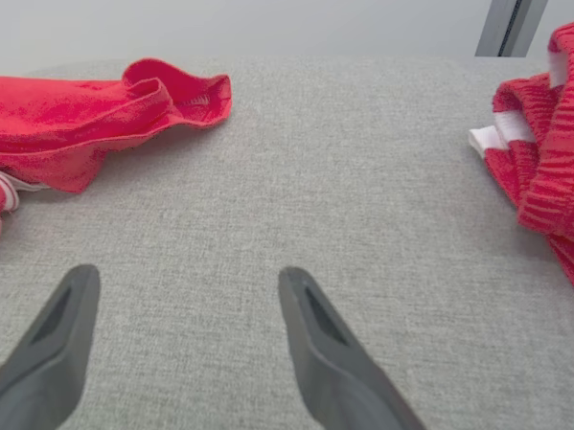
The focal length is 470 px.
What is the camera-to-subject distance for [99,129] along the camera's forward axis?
20.7 cm

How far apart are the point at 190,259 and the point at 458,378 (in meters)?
0.108

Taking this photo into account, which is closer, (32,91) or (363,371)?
(363,371)

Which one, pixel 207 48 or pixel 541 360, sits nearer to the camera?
pixel 541 360

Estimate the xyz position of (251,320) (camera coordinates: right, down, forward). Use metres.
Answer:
(-0.013, 0.039, 0.173)

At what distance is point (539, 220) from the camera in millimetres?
183

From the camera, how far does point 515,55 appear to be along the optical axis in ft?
2.192

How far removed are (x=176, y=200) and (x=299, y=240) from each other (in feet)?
0.212

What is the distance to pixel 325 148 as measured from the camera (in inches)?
10.22

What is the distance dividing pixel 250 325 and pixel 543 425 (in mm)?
96

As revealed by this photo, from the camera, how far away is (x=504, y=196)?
0.754 feet

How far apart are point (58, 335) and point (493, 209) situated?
0.645 ft

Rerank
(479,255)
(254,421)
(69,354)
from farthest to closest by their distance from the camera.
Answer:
1. (479,255)
2. (254,421)
3. (69,354)

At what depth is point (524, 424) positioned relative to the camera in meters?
0.150

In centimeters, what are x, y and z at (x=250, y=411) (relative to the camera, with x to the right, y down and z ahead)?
(-1.1, 6.4, 14.8)

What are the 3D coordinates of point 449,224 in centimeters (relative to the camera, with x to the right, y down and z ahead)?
(6.8, 0.5, 21.4)

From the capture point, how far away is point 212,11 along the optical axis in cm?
63.7

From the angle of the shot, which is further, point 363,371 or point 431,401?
point 431,401

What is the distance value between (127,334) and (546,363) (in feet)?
0.472

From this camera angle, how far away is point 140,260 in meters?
0.193

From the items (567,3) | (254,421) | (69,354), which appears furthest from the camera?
(567,3)

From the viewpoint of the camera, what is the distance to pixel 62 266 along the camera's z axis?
0.189 meters

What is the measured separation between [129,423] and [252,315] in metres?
0.058
